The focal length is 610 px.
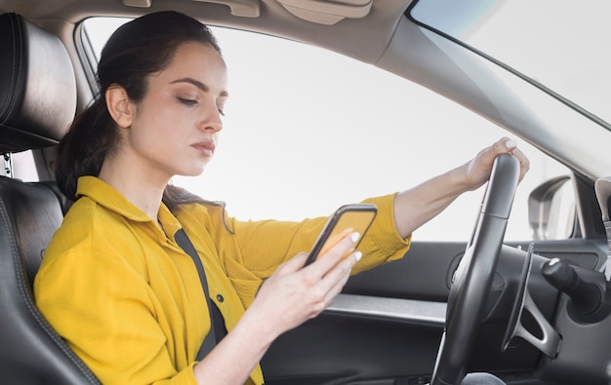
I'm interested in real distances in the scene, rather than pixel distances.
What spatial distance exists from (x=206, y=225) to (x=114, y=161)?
0.34m

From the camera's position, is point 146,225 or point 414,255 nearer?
point 146,225

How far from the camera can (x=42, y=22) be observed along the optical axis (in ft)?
5.98

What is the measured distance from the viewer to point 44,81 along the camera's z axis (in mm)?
1266

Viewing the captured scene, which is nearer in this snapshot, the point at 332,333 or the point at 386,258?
the point at 386,258

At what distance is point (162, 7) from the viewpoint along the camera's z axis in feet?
5.57

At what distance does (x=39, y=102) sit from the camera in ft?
4.12

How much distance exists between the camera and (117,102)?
1245mm

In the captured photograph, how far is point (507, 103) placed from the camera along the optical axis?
1.67m

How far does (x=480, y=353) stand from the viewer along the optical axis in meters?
1.35

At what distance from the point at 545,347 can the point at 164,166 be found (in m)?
0.79

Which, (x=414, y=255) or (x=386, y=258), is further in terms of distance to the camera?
(x=414, y=255)

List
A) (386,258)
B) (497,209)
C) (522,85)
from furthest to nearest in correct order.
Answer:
(522,85), (386,258), (497,209)

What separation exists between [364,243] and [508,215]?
50cm

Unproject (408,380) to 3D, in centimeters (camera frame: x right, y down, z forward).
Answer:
(29, 54, 175)

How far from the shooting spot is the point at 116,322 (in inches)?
36.6

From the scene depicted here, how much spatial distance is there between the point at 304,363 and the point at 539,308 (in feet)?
2.52

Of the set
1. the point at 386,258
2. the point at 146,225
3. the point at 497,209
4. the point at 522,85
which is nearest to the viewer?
the point at 497,209

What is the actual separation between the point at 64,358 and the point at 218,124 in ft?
1.69

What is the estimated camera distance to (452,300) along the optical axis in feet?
3.27

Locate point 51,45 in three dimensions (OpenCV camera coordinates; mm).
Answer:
(-546, -317, 1316)

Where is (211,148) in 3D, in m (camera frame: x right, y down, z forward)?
(-0.19, -0.09, 1.21)

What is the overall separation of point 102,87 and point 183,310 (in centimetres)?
52
